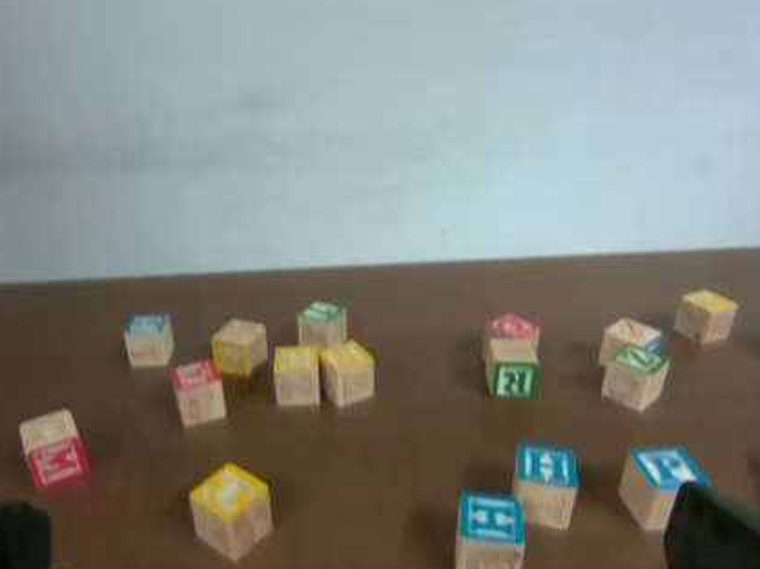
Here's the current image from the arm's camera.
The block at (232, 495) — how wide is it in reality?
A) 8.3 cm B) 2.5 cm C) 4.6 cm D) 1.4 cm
C)
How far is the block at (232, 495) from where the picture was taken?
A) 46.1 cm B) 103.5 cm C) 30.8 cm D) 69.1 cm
C)
